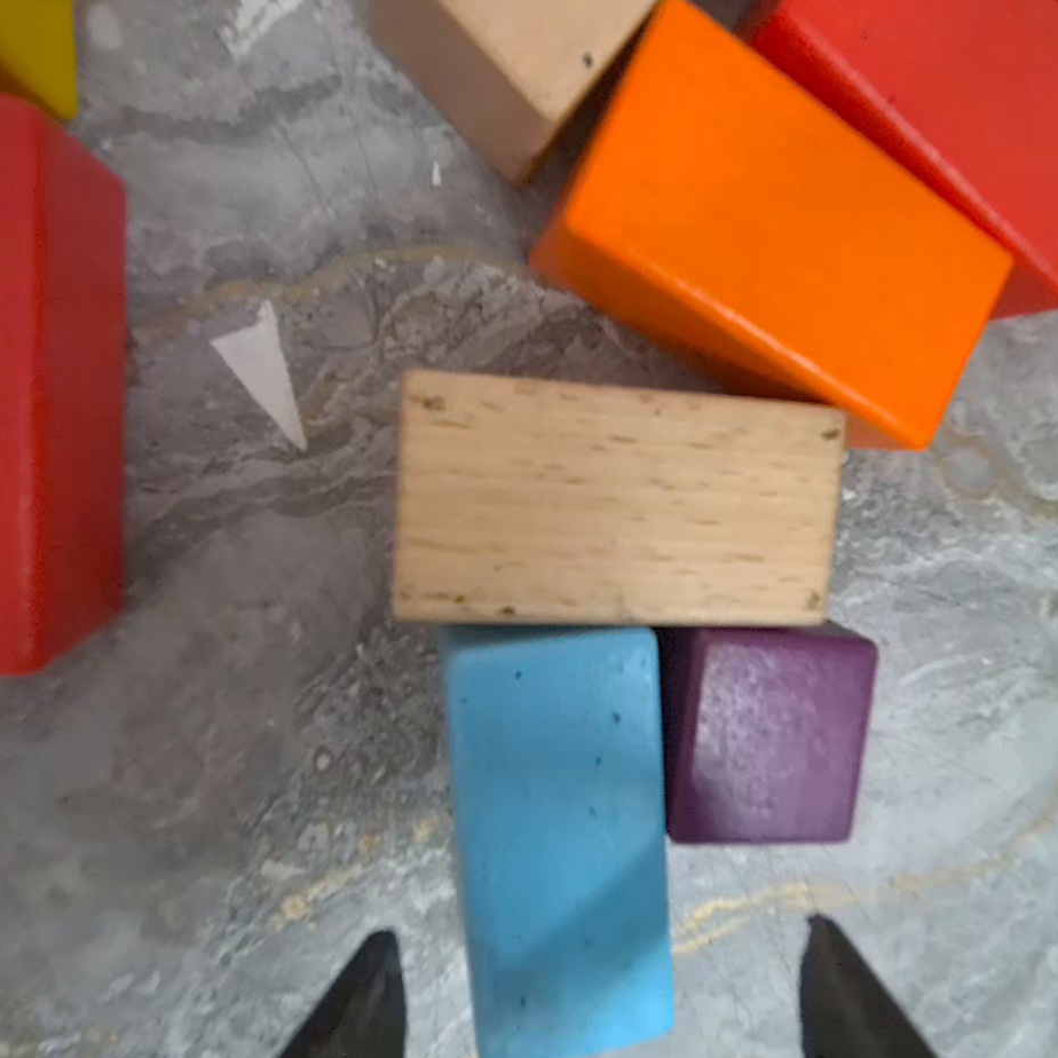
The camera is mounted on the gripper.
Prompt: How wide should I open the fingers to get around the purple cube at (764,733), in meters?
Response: About 0.030 meters.

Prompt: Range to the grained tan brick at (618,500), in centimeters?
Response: About 9.7 centimeters.

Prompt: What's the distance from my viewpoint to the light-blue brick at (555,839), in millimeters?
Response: About 101 millimeters.

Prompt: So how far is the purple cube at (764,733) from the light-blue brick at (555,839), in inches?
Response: About 1.2 inches.

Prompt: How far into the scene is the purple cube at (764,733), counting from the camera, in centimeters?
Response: About 10.7 centimeters.

